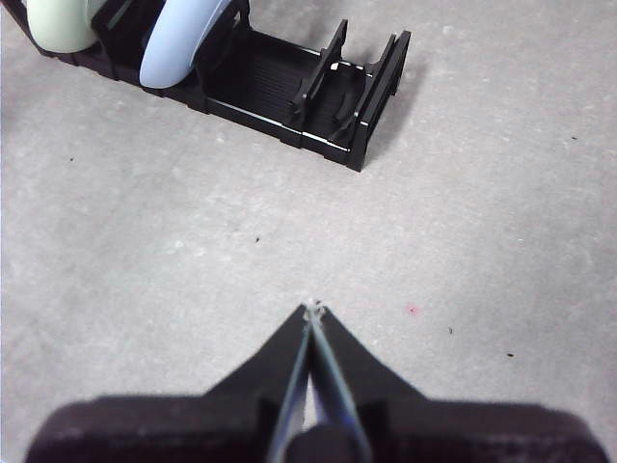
The estimated distance from the surface at x=581, y=317 to the surface at x=560, y=126 is 20.6 cm.
Going straight from the surface at x=536, y=345 to the surface at x=459, y=30 covers 36.8 cm.
The surface at x=560, y=126 is at a depth of 46.8 cm.
The vector from the surface at x=272, y=400 to the surface at x=183, y=375 has a length of 33.5 cm.
